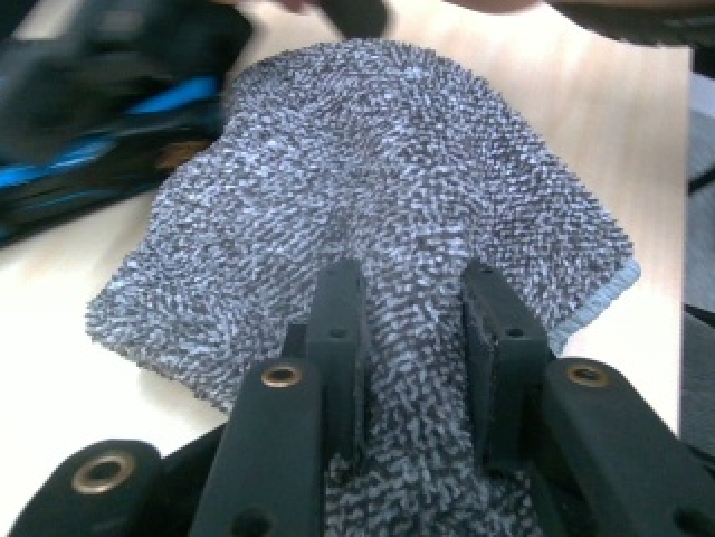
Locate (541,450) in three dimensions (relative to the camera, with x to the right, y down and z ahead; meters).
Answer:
(0.024, 0.024, 0.064)

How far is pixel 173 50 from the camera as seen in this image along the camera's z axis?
0.445 ft

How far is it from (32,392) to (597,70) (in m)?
0.299

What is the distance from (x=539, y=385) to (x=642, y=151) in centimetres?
22.6

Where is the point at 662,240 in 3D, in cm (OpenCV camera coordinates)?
(13.5, -1.2, 21.3)

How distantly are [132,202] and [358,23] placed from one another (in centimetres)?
11.5

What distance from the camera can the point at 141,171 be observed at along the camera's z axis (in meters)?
0.171

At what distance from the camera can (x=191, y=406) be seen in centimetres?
14.7

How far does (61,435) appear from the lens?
138mm

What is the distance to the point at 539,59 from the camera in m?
0.262

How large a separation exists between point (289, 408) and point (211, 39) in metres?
0.134

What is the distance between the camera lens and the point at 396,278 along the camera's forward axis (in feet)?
0.272

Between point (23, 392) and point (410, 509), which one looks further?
point (23, 392)

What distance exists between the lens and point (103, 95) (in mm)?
140

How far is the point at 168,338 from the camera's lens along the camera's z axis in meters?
0.105

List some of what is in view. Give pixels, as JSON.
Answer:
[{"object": "cloth", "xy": [376, 202]}]

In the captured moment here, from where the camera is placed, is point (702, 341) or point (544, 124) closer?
point (544, 124)

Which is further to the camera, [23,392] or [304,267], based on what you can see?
[23,392]
